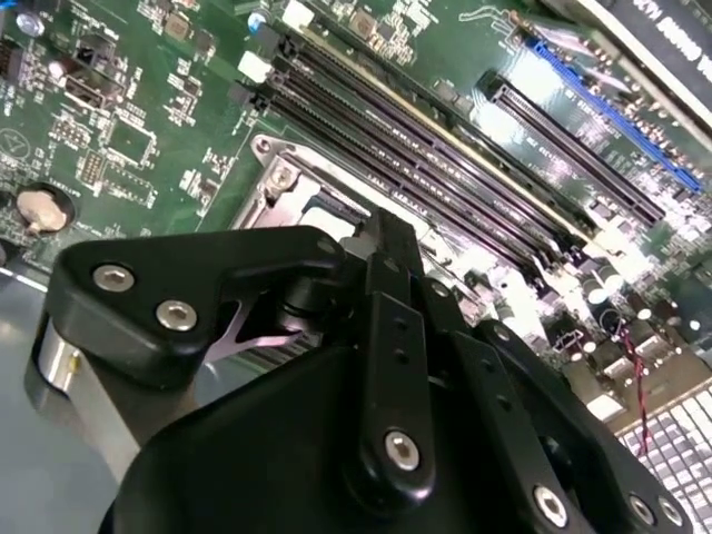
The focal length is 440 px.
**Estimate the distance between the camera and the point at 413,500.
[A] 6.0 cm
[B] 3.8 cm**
A

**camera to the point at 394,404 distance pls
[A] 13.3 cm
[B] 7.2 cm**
B

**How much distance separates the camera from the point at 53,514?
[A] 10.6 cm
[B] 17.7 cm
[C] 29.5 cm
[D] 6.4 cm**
C

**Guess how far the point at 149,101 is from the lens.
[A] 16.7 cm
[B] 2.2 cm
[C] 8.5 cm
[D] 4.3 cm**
A

